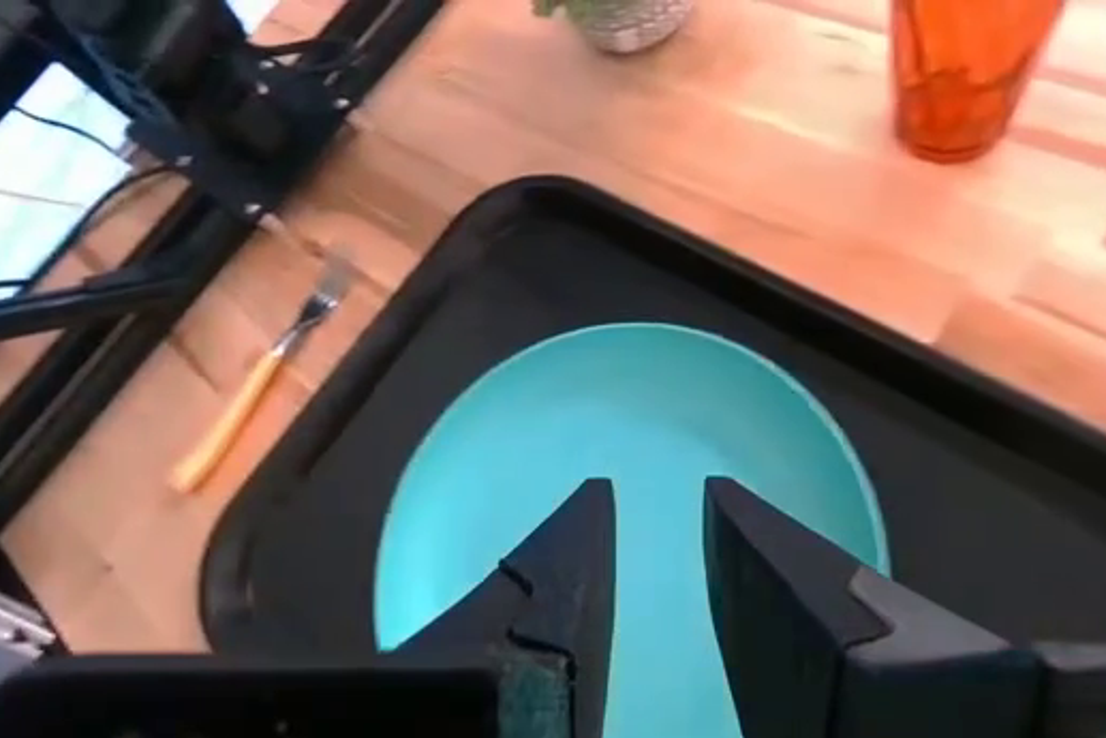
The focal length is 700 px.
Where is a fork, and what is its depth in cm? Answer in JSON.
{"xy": [193, 469], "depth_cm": 47.2}
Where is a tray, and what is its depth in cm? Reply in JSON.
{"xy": [1053, 535], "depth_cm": 31.5}
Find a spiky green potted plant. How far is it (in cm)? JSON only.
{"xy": [636, 33], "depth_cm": 46.7}
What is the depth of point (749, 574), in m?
0.083
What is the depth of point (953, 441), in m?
0.341
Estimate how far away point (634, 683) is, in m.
0.341
